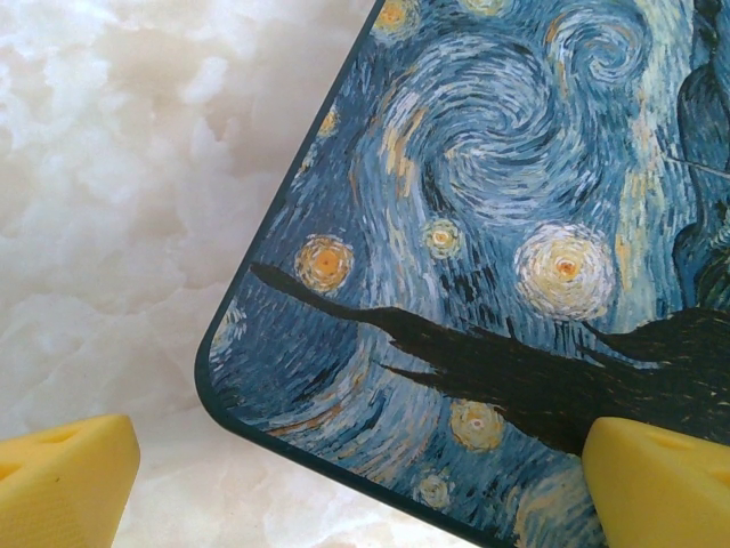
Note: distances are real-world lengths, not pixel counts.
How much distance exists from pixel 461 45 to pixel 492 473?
9.8 cm

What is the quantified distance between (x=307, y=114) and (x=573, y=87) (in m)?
0.12

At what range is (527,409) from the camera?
0.299 ft

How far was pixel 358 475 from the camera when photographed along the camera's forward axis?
8.9 cm

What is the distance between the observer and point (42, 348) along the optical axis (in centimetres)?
16.7

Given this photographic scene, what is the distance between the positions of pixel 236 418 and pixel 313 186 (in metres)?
0.05

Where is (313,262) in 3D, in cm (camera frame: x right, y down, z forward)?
(-1.0, -0.3, 9.8)

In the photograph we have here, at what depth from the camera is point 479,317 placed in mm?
95

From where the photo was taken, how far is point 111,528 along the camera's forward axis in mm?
87

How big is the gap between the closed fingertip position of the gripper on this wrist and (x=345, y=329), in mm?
24

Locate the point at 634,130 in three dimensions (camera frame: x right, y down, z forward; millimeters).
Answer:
(65, -34, 104)

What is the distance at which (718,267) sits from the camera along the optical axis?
0.10 m

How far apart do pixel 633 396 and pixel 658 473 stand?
2.1cm

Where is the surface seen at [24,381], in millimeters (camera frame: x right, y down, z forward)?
(-124, 39, 165)

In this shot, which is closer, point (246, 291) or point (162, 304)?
point (246, 291)

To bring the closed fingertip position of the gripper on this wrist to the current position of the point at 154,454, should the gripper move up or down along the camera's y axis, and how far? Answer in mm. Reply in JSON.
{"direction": "down", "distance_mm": 29}

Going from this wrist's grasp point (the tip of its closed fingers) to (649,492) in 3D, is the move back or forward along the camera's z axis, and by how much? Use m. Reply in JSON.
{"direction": "back", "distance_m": 0.018}

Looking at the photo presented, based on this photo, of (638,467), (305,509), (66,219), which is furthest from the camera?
(66,219)

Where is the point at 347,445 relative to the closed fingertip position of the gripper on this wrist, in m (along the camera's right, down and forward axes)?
(-0.003, -0.001, -0.004)

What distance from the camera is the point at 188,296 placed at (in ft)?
0.57

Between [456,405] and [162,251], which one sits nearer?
[456,405]

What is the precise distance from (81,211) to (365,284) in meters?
0.14

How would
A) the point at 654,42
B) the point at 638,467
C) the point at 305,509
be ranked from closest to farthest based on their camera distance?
1. the point at 638,467
2. the point at 654,42
3. the point at 305,509

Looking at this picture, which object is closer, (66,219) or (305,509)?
(305,509)

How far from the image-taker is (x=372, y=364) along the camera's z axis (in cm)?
9.3

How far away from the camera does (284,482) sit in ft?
0.52

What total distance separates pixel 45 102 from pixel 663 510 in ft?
0.81
